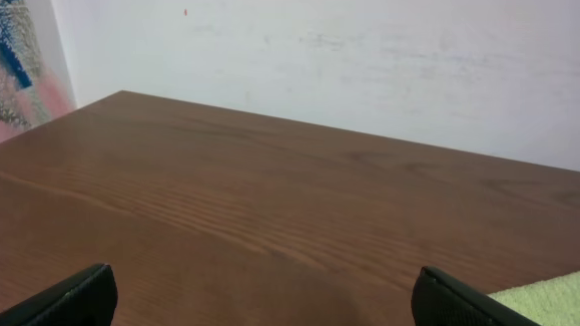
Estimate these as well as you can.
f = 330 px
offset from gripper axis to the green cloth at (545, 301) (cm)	26.2 right; 17.0 down
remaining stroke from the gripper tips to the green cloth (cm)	14.3
